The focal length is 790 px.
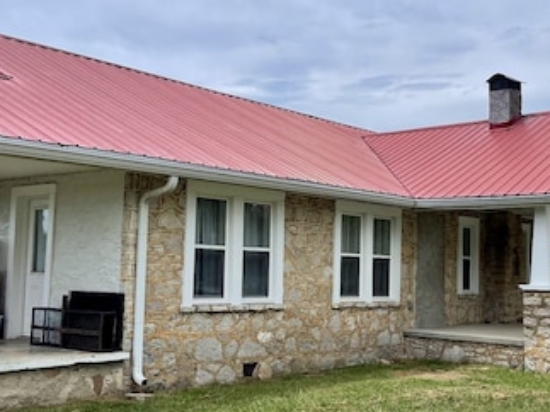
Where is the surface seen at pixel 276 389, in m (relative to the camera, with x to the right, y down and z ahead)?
(0.03, 2.34, 10.08)

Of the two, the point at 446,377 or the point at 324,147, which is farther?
the point at 324,147

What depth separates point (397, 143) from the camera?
56.6 ft

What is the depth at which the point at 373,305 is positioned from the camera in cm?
1317

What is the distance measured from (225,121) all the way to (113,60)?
8.07ft

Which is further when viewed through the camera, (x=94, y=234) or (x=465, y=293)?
(x=465, y=293)

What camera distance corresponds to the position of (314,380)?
10893mm

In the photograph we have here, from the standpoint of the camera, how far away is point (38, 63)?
1203 cm

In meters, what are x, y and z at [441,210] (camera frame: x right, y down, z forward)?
(2.95, 0.08, 13.74)

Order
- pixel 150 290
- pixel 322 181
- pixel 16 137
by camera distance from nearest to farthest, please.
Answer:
pixel 16 137 < pixel 150 290 < pixel 322 181

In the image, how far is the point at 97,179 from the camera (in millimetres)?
9960

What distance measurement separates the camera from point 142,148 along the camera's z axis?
9.69m

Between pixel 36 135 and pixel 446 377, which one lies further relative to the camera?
pixel 446 377

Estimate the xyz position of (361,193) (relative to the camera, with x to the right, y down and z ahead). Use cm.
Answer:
(135, -20, 1219)

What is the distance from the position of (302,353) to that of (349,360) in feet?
3.99

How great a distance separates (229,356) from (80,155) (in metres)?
3.55

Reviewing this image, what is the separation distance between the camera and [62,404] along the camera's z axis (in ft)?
28.9

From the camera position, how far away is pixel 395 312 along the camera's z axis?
1373 centimetres

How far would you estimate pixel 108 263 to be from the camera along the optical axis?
969 cm

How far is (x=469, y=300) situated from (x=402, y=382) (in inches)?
214

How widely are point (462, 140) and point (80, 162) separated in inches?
377

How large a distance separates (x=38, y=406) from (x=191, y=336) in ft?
7.27

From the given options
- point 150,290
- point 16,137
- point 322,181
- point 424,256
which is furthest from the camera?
point 424,256
